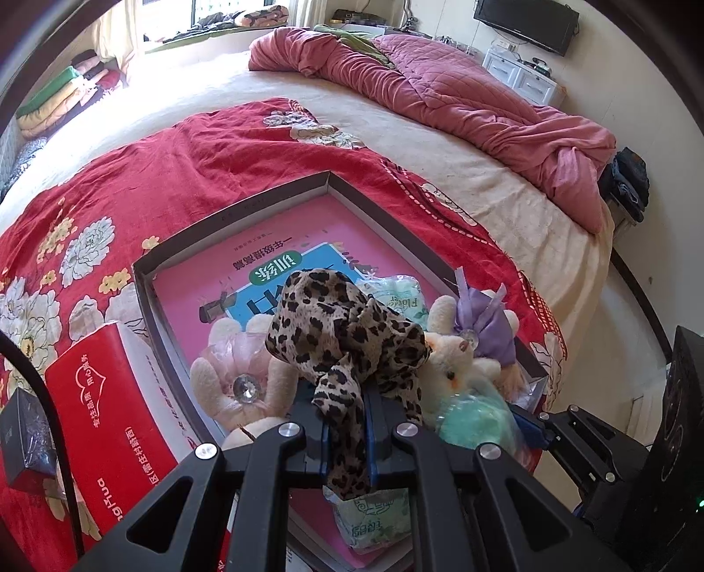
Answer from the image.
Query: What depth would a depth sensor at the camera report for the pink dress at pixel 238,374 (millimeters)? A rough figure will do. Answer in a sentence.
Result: As far as I can tell, the pink dress at pixel 238,374 is 136 millimeters from the camera.
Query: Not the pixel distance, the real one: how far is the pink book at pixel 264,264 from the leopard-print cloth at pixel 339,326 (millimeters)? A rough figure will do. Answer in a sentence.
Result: In the real scene, the pink book at pixel 264,264 and the leopard-print cloth at pixel 339,326 are separated by 155 millimeters, point to point.
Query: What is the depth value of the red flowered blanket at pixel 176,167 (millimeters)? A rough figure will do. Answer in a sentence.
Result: The distance between the camera and the red flowered blanket at pixel 176,167 comes out to 299 millimeters.
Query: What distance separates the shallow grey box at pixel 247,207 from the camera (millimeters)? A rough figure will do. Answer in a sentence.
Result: The shallow grey box at pixel 247,207 has a depth from the camera of 235 millimeters.
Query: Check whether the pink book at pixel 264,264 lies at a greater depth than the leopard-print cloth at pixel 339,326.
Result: yes
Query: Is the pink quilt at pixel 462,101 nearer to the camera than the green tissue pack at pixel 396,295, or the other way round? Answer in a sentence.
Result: Comparing the green tissue pack at pixel 396,295 with the pink quilt at pixel 462,101, the nearer to the camera is the green tissue pack.
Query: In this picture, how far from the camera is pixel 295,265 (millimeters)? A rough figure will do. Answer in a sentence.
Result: Pixel 295,265 sits 234 millimeters from the camera.
